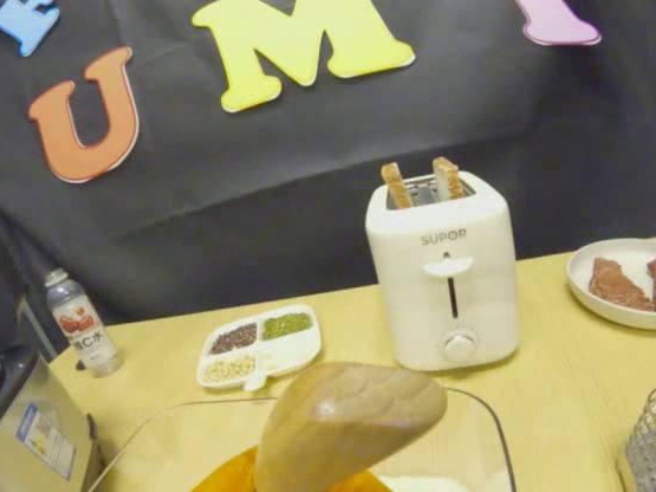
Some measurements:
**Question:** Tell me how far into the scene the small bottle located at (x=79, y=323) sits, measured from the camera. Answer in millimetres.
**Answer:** approximately 458 millimeters

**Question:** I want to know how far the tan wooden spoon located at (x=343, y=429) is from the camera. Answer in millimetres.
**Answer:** approximately 72 millimeters

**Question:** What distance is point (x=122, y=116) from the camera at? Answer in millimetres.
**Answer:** approximately 646 millimeters

